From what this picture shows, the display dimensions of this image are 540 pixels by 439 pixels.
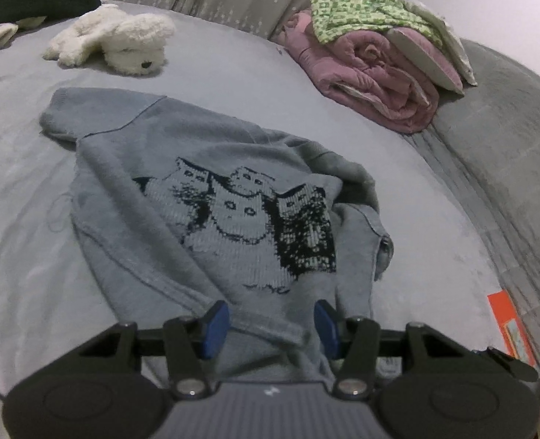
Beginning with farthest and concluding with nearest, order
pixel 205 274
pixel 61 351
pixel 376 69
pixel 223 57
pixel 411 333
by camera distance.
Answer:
pixel 376 69, pixel 223 57, pixel 205 274, pixel 61 351, pixel 411 333

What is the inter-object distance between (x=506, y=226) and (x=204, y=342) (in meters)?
0.878

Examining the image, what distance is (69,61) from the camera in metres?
0.321

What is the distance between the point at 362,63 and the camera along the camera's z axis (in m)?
0.780

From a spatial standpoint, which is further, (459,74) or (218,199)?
(459,74)

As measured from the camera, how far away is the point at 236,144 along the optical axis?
349 millimetres

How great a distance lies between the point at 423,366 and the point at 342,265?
0.217m

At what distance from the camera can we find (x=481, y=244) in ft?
1.988

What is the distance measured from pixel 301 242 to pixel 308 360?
0.385 feet

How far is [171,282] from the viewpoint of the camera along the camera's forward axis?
0.194 metres

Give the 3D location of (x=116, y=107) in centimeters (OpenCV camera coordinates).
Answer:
(-19.8, -14.9, 29.7)

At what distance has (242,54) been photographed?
76.2 centimetres

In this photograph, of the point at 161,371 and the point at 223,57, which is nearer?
the point at 161,371

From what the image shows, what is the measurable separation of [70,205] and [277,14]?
2241 millimetres

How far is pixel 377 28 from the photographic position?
71.5 cm

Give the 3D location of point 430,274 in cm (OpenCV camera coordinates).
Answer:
(25.9, 8.4, 38.6)

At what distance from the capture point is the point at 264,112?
0.492 metres
